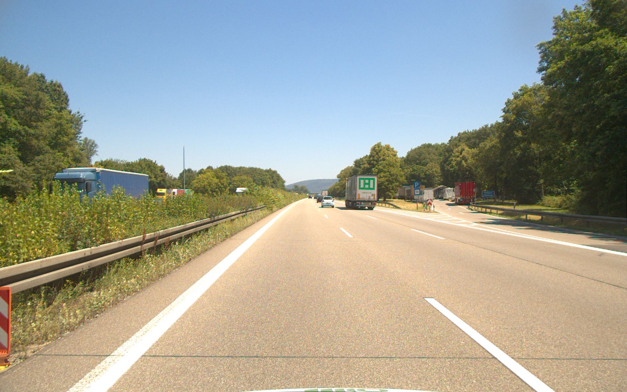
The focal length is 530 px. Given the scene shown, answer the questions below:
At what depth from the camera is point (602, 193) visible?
38985 millimetres

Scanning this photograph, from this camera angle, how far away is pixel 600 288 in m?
9.20

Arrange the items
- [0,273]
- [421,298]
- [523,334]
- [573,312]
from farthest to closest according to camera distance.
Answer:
[421,298] → [573,312] → [523,334] → [0,273]

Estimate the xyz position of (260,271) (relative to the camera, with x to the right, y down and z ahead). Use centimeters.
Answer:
(-118, 153, 1073)

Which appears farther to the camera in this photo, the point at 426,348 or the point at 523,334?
the point at 523,334

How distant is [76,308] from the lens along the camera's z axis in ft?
22.2

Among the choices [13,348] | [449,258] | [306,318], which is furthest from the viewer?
[449,258]

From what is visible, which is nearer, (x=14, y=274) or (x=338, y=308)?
(x=14, y=274)

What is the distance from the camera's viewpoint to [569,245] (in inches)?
694

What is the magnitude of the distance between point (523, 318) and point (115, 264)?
21.4 ft

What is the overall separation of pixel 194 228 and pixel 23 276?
9.69 m

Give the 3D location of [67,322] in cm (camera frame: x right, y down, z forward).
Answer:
(-274, 135, 575)

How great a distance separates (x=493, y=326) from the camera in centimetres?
628

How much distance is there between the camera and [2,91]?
5471cm

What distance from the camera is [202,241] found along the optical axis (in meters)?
15.0

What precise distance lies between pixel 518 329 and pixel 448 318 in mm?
865

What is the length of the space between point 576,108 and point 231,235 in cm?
2296

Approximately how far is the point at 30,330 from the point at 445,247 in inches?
505

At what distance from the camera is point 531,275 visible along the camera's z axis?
34.6ft

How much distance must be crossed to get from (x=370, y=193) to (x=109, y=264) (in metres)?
53.5

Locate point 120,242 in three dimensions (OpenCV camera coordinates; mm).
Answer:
(-3316, 794, 8808)

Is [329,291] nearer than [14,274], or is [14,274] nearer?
[14,274]

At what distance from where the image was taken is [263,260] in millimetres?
12494
